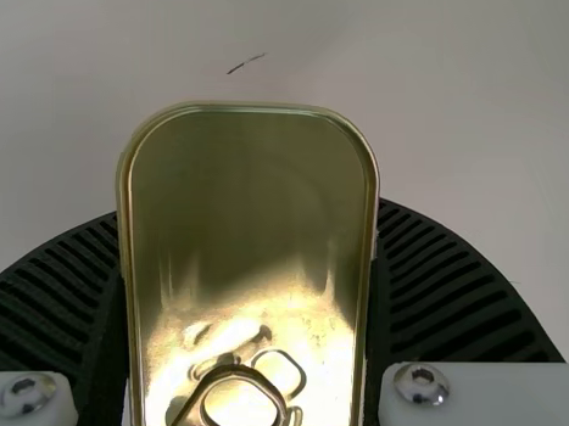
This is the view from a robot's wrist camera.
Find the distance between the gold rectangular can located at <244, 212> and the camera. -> 10.2 centimeters
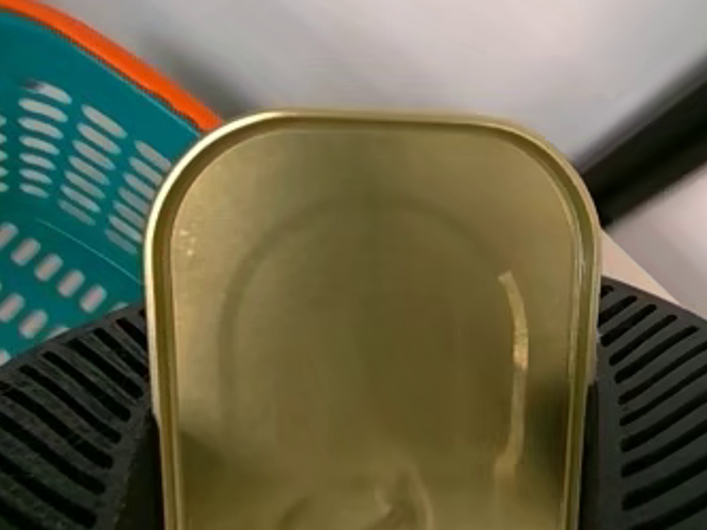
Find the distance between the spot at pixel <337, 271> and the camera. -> 10.3 centimeters
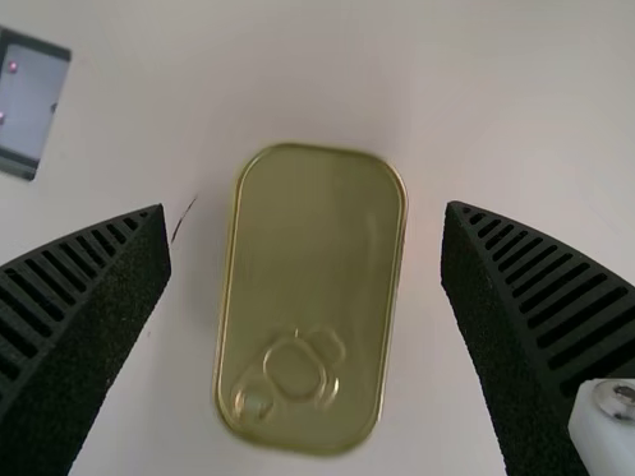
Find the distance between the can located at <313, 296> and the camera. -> 20.7 centimeters
